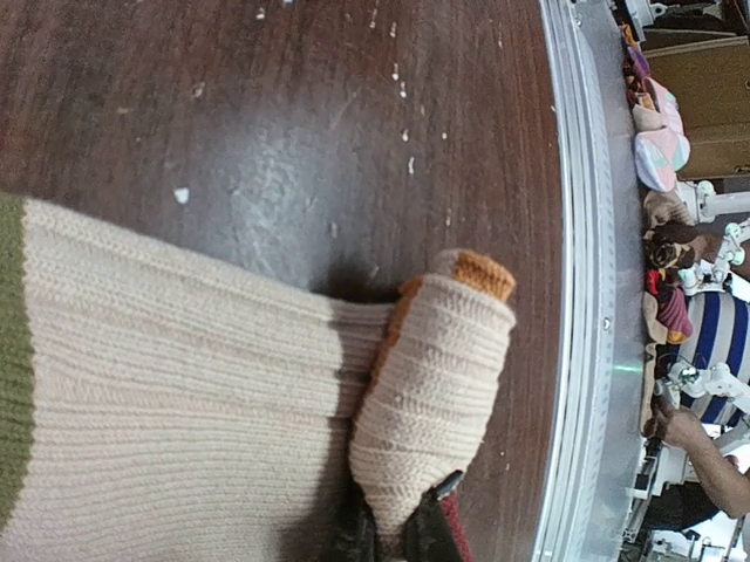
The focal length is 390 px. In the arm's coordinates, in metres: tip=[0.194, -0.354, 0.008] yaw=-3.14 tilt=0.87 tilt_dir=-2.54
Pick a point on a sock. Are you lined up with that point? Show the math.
Sock: pixel (420, 422)
Where the gripper would land, going straight down: (363, 484)
Gap right in the image ≈ -0.007 m, ignoring height (the point only appears right of the landing spot because of the viewpoint)
Gap up in the image ≈ 0.026 m
Image right, in the arm's axes = (cos(yaw), sin(yaw)) = (cos(-3.14), sin(-3.14)) = (-1.000, -0.002)
Image up, in the arm's axes = (-sin(yaw), cos(yaw)) = (0.002, -1.000)
Move = gap right × image right + gap up × image up = -0.007 × (-1.000, -0.002) + 0.026 × (0.002, -1.000) = (0.007, -0.026) m
Target = tip + move = (0.194, -0.354) + (0.007, -0.026) = (0.201, -0.380) m
Distance to move = √(0.007² + (-0.026)²) = 0.027 m
Lined up (within 0.02 m)? 0.027 ≥ 0.02, so no
